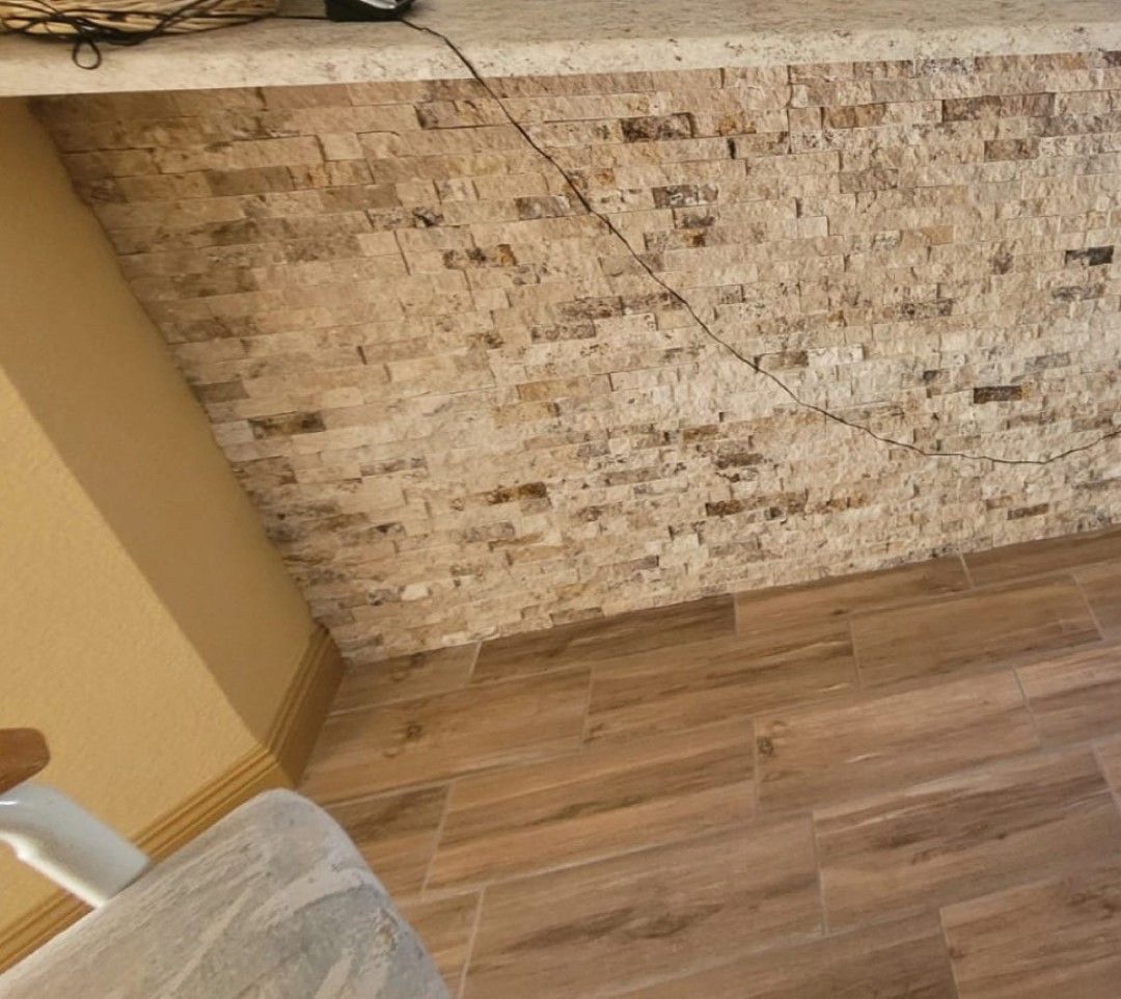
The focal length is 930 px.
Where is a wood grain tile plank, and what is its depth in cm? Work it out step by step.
Position in the image: (596, 804)
Opposite edges: (438, 848), (753, 763)
Size in the image = sqrt((753 - 438)**2 + (848 - 763)**2) = 326 px
True size ~ 58.0 cm
Depth = focal length * true size / size in the image = 930 * 58.0 / 326 = 165.5 cm
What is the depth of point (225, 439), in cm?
174.0
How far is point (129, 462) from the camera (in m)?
1.53
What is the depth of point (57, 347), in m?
1.43
